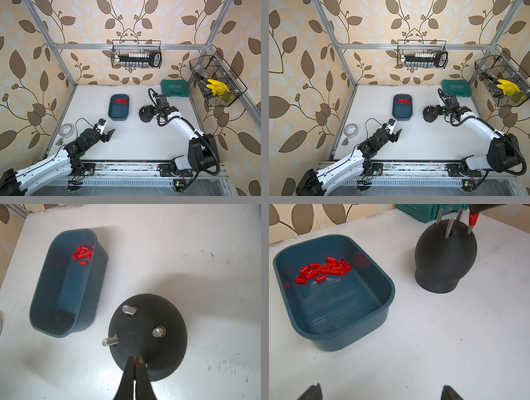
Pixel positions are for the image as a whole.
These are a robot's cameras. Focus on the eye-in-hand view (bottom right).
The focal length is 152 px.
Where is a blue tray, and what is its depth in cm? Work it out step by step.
Position in the image: (352, 334)
Opposite edges: (285, 307), (386, 274)
Span in the image = √((386 − 285)² + (307 − 274)²) = 106 px
Actual span ≈ 16.6 cm
Distance from the camera = focal length × actual span / span in the image = 152 × 16.6 / 106 = 23.8 cm
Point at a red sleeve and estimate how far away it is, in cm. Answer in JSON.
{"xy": [473, 219], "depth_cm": 26.7}
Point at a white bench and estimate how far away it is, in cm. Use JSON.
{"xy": [422, 348], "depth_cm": 25.5}
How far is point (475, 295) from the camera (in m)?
0.330
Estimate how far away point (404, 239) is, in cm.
47.5
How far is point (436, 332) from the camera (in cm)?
27.4
